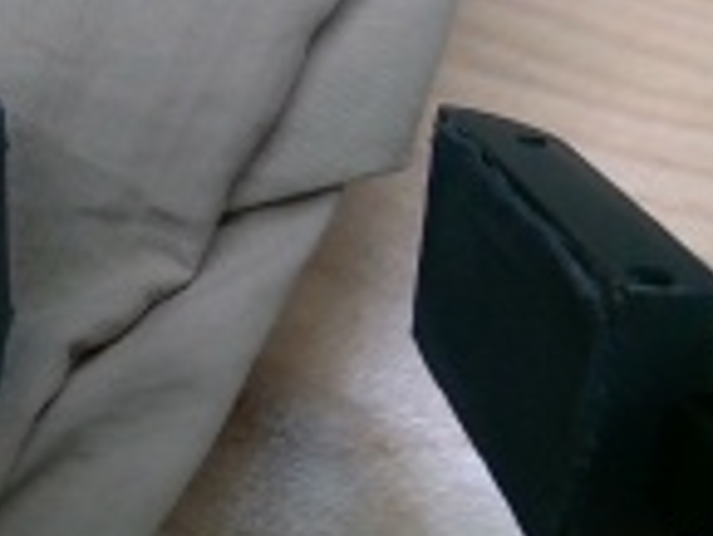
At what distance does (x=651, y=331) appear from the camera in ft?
0.251

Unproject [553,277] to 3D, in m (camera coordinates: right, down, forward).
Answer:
(0.013, 0.000, 0.081)

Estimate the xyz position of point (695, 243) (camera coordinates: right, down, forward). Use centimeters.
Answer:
(4.2, -0.4, 14.7)

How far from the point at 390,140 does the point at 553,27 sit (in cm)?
5.3

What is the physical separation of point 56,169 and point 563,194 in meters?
0.053

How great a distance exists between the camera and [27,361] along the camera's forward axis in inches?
3.96

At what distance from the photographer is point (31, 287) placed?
0.348 feet

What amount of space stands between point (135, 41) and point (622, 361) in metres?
0.064

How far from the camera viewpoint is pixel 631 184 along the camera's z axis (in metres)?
0.151

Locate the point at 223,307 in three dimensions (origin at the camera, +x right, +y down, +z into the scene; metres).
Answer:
(-0.014, 0.004, 0.112)

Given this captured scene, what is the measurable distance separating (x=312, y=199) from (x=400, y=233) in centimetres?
2.4

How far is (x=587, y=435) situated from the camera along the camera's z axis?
80 millimetres

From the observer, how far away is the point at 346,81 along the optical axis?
0.395 ft

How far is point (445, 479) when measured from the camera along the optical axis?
0.130m

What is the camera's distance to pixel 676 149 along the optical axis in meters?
0.154

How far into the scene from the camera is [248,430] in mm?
126

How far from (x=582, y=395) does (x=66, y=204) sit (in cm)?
5.7
